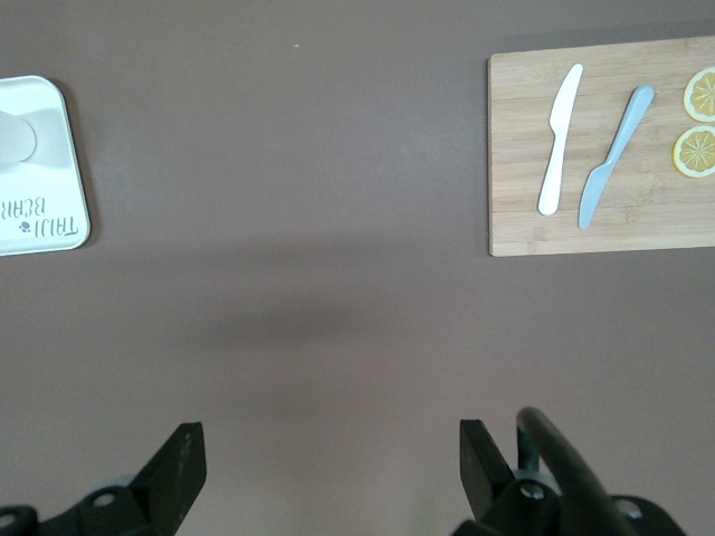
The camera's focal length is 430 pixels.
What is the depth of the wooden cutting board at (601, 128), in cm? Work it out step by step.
True size ≈ 23.9 cm
Opposite edges: (598, 46), (607, 250)
Size in pixels = √((607 - 598)² + (250 - 46)²) = 204 px
Distance = focal length × true size / size in pixels = 430 × 23.9 / 204 = 50.4 cm
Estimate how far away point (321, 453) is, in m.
0.617
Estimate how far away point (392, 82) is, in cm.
52.1
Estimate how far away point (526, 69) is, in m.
0.500
